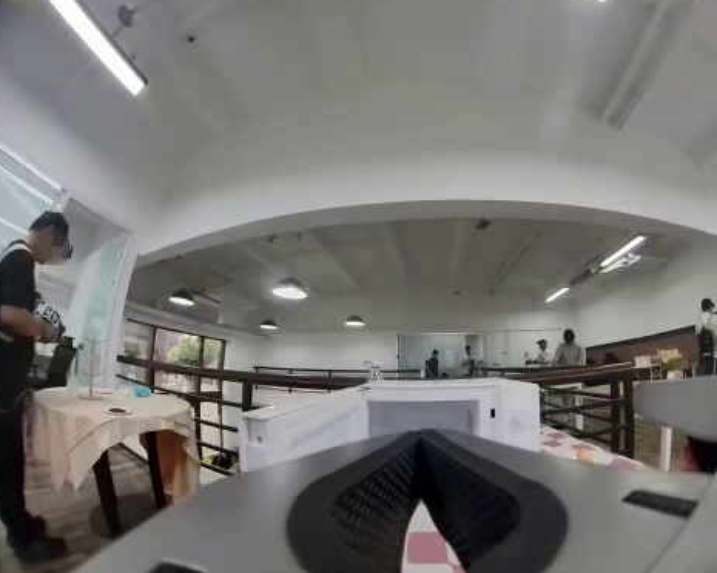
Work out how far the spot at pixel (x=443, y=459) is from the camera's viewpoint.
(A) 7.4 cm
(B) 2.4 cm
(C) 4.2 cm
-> A
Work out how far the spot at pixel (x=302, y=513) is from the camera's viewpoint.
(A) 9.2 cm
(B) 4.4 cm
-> B
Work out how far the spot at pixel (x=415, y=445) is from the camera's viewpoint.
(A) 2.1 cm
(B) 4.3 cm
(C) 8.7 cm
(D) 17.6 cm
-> C
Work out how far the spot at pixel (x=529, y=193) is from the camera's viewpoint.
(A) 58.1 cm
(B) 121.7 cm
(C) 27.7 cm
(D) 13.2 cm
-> B
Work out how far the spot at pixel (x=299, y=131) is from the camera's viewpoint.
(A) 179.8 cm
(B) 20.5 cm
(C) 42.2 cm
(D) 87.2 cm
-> A
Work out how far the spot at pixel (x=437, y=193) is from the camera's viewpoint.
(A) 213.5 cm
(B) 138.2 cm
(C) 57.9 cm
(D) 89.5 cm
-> B
